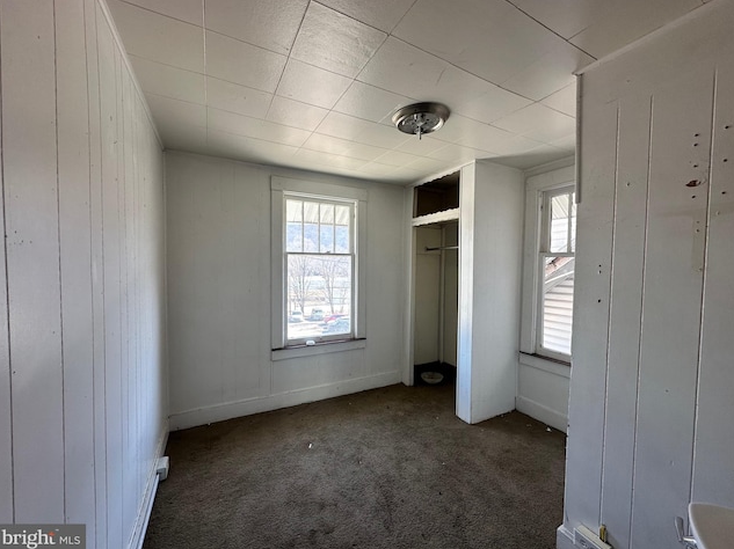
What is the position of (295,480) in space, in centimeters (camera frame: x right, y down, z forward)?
(-48, 138, 201)

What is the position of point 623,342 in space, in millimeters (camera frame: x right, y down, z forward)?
(1118, 296, 1311)

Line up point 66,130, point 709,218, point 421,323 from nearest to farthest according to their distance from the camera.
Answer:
point 66,130, point 709,218, point 421,323

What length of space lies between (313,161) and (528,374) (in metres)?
2.88

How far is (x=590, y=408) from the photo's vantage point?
1.42 meters

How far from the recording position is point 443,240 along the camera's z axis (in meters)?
4.20

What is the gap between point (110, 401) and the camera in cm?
117

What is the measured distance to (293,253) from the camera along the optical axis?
3056 millimetres

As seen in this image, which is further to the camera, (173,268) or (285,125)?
(173,268)

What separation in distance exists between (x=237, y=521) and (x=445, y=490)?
1.26m

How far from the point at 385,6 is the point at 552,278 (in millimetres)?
2565

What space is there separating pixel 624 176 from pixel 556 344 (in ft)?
6.14

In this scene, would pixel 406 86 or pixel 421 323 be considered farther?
pixel 421 323

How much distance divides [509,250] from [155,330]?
3030 mm

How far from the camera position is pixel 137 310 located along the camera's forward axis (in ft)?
5.31

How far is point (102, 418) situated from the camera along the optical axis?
108cm

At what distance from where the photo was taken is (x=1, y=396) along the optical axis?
1.93 ft

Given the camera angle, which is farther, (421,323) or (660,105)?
(421,323)

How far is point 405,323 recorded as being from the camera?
11.9ft

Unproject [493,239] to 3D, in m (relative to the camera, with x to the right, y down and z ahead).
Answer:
(1.18, -0.33, 2.81)

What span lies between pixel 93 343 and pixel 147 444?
1.17 meters

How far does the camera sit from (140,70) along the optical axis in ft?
4.75

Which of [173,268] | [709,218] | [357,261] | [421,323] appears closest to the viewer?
[709,218]
